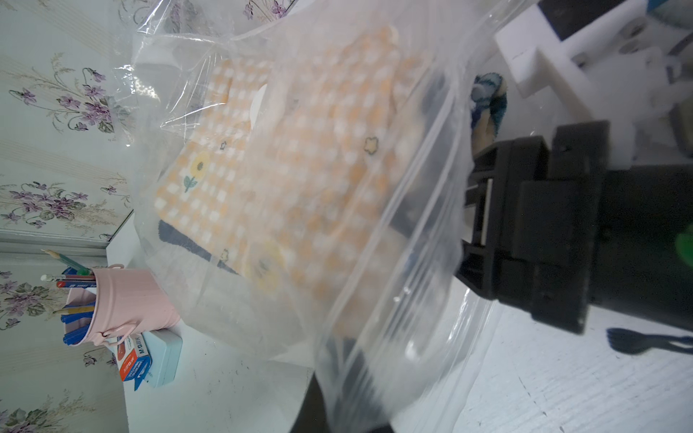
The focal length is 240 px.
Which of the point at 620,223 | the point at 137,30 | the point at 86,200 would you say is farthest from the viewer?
the point at 86,200

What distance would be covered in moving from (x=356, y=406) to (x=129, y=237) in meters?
0.64

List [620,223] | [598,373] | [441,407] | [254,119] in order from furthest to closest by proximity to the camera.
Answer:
[254,119] → [441,407] → [598,373] → [620,223]

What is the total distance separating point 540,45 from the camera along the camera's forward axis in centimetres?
11.6

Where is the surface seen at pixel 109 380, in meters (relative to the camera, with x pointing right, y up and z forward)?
(-0.457, -0.306, 0.472)

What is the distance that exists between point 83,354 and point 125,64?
50.7cm

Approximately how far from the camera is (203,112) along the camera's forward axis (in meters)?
0.33

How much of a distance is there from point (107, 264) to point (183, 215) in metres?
0.45

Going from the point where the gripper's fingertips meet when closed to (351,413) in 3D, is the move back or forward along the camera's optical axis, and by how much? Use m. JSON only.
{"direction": "back", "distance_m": 0.033}

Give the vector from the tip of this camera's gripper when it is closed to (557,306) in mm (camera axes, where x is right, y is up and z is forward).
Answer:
(79, 18, -5)

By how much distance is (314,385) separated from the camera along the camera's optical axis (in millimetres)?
70

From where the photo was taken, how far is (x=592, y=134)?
0.280ft

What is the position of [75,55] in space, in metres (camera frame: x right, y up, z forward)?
(-0.382, 0.213, 0.345)

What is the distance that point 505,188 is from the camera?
0.11 meters

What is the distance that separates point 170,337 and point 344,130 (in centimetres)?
41.1

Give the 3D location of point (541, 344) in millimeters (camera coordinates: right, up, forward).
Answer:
(159, -98, 193)

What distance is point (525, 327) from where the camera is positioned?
200 millimetres

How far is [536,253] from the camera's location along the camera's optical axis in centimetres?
9.5

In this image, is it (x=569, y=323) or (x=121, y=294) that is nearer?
(x=569, y=323)

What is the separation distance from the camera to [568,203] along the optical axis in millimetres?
89

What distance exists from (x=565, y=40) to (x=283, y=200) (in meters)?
0.20

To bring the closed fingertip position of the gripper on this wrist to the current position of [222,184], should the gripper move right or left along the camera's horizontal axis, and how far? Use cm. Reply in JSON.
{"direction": "left", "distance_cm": 13.7}

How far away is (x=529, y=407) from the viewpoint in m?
0.19

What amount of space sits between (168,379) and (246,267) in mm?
295

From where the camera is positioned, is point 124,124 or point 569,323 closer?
point 569,323

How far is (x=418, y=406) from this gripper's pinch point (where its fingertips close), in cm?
18.2
